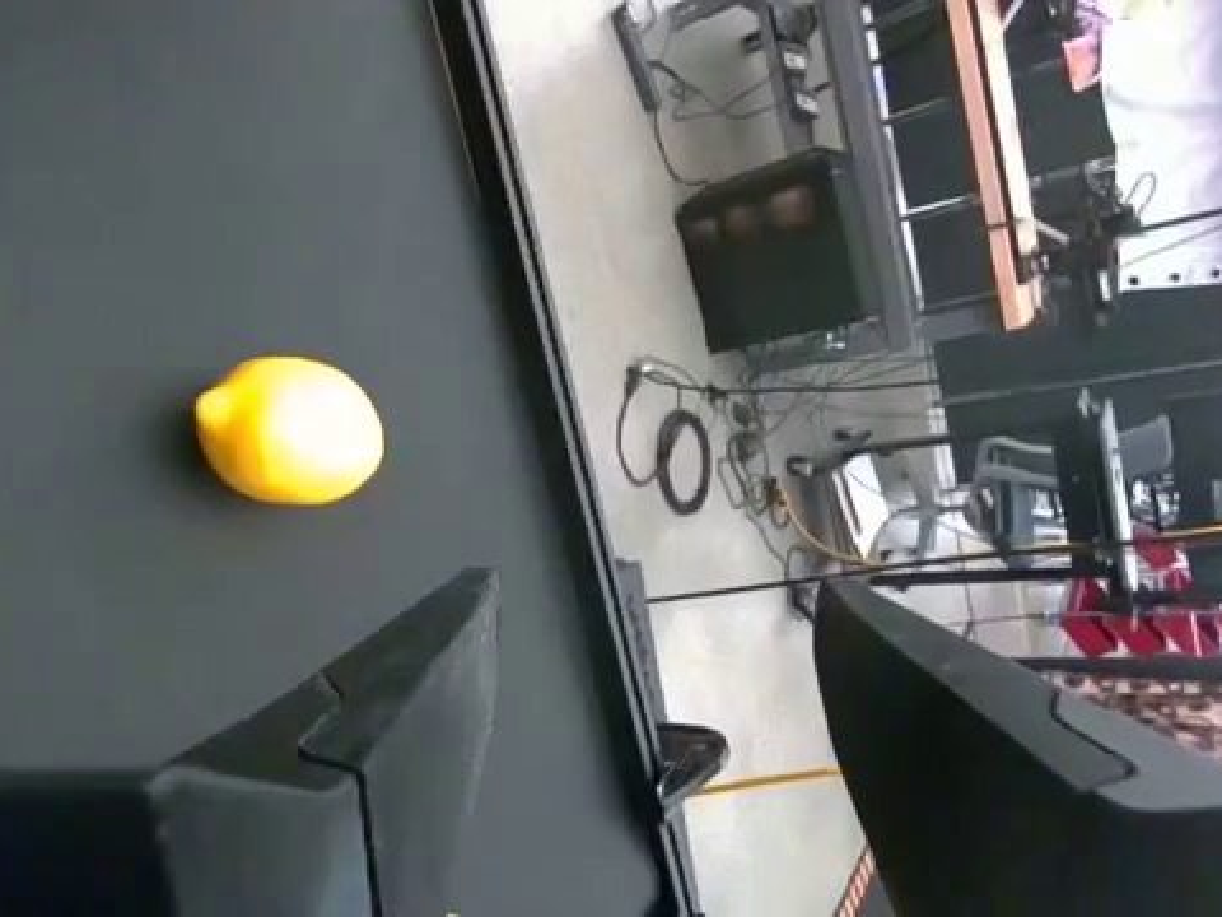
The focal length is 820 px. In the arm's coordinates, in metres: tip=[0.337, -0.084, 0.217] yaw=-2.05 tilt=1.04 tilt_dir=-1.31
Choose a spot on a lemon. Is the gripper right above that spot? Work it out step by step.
Lemon: pixel (288, 426)
Going straight down, the gripper lands at: (35, 645)
Gap right in the picture ≈ 0.051 m
Gap up in the picture ≈ 0.074 m
Picture right, in the arm's axes = (cos(yaw), sin(yaw)) = (cos(-2.05), sin(-2.05)) = (-0.461, -0.887)
Picture up, in the arm's axes = (-sin(yaw), cos(yaw)) = (0.887, -0.461)
Move = gap right * picture right + gap up * picture up = 0.051 * (-0.461, -0.887) + 0.074 * (0.887, -0.461) = (0.042, -0.079) m
Goal = tip + move = (0.337, -0.084) + (0.042, -0.079) = (0.379, -0.163) m
Length of the move = sqrt(0.042^2 + (-0.079)^2) = 0.089 m
Lined up (within 0.02 m)? 0.089 >= 0.02, so no
